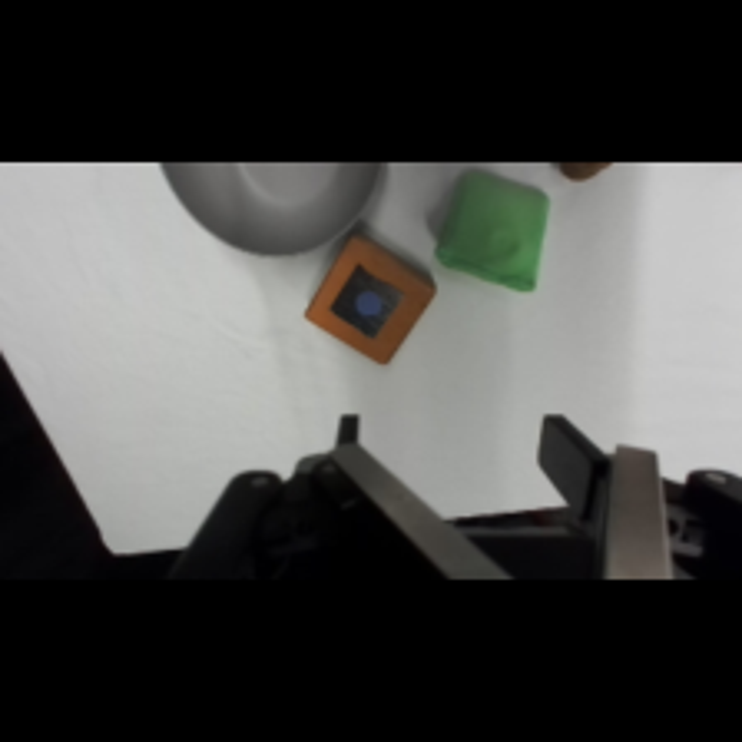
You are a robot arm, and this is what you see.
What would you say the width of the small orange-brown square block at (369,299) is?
My estimate is 8.7 centimeters.

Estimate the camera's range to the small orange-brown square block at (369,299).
36.3 centimeters, roughly.

